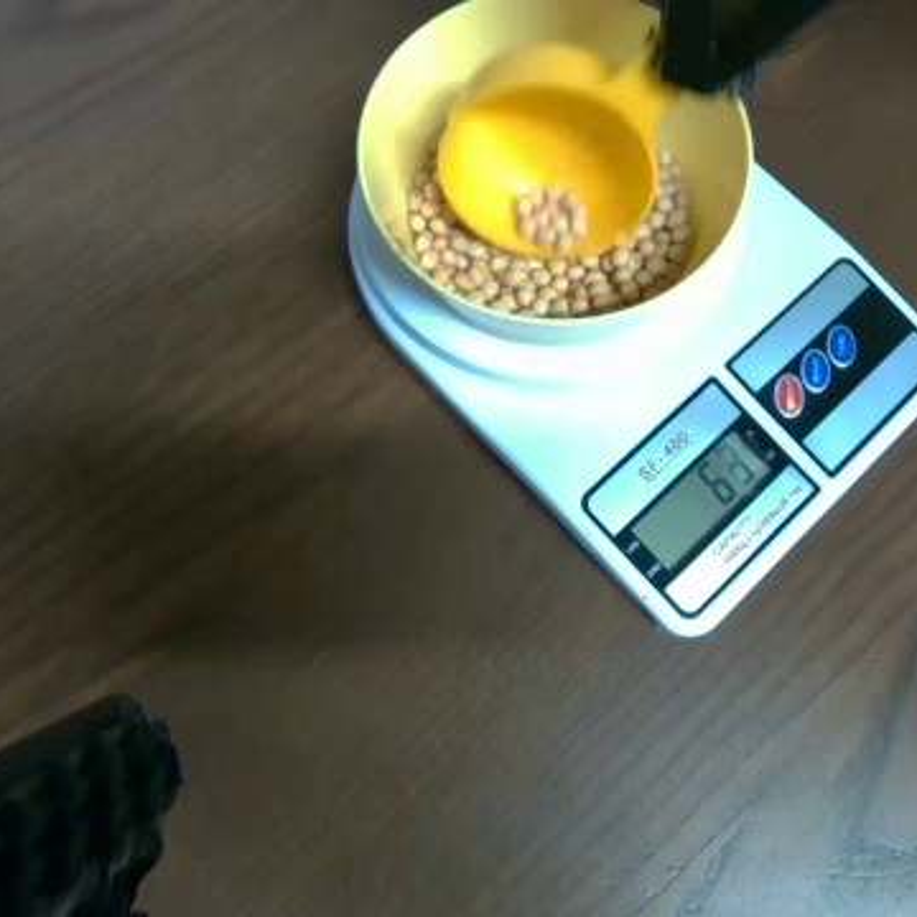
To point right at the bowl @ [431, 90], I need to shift 44 mm to the left and 61 mm up.
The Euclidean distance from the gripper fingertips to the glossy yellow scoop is 198 mm.
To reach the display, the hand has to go right.
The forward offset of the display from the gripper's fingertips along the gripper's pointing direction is 185 mm.
